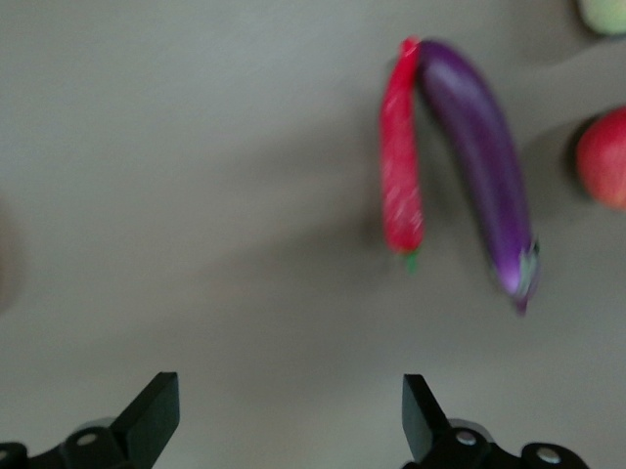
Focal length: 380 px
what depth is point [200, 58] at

About 280mm

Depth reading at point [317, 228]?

About 328mm

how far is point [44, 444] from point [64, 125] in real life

About 357mm

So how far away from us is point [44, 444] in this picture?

About 420mm

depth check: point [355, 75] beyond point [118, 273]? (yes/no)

No

